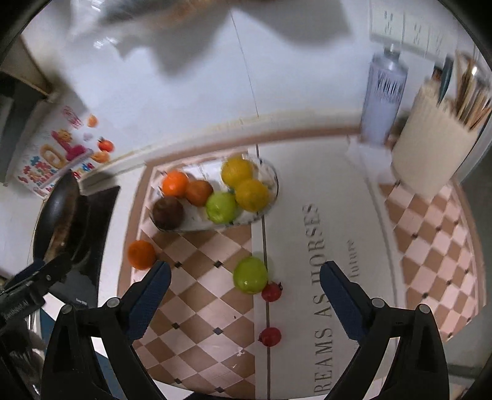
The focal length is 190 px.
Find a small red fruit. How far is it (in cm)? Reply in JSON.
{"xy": [270, 336], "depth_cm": 23.1}
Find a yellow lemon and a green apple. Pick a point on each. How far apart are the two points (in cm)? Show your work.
Yellow lemon: at (251, 193), depth ≈ 30.5 cm
Green apple: at (221, 206), depth ≈ 30.8 cm
Difference in the image plane ≈ 5.4 cm
Depth difference = 30.8 - 30.5 = 0.3 cm
Distance = √(difference in the image plane² + depth difference²) = √(5.4² + 0.3²) = 5.4 cm
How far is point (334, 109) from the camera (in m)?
0.381
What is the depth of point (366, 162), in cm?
34.3
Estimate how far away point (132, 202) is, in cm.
44.9
